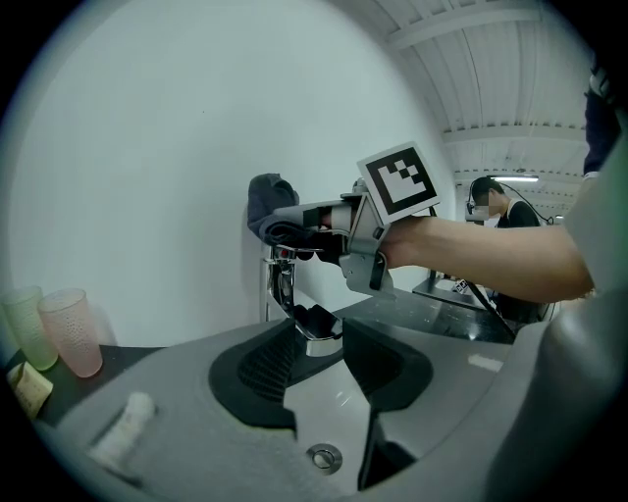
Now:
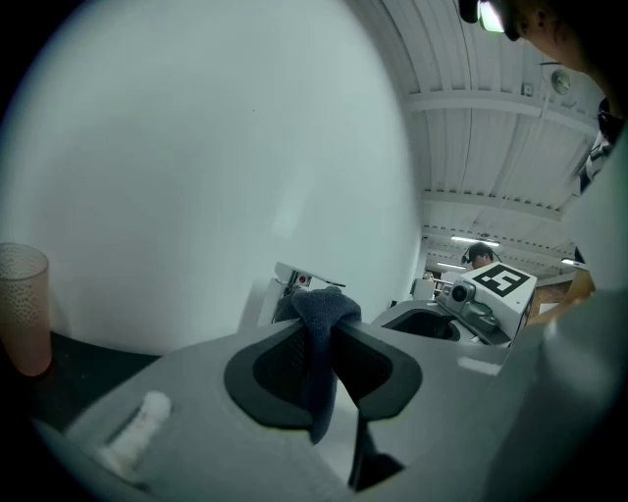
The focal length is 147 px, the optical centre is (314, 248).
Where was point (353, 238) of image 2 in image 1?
hidden
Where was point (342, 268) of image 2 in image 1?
hidden
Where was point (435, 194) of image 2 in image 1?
[457, 134]
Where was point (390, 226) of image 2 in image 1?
hidden
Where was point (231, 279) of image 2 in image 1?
[232, 267]
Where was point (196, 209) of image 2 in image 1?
[183, 215]
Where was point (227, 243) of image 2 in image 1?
[218, 236]
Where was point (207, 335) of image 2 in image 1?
[225, 321]
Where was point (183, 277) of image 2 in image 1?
[190, 275]
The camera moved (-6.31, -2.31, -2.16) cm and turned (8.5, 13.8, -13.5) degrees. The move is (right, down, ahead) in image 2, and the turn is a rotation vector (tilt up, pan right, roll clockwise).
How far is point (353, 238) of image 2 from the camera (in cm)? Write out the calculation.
In image 1: hidden, so can't triangulate
Depth ≈ 46.1 cm
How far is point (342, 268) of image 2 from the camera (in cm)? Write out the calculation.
In image 1: hidden, so can't triangulate
Depth ≈ 43.6 cm
